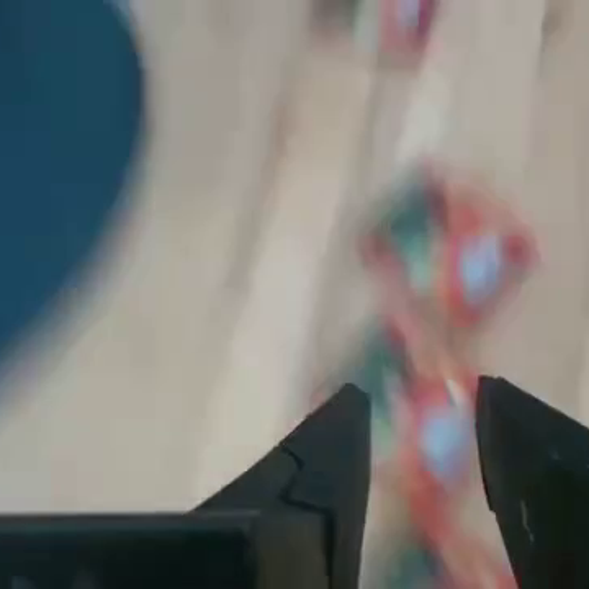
<question>The red sachet near x=439, y=432, relative to the gripper: left side or right side?</question>
<answer>right</answer>
<question>Along the approach axis only, how far from the fingertips to the red sachet near x=439, y=432 (cm)?</question>
<answer>11.3cm</answer>
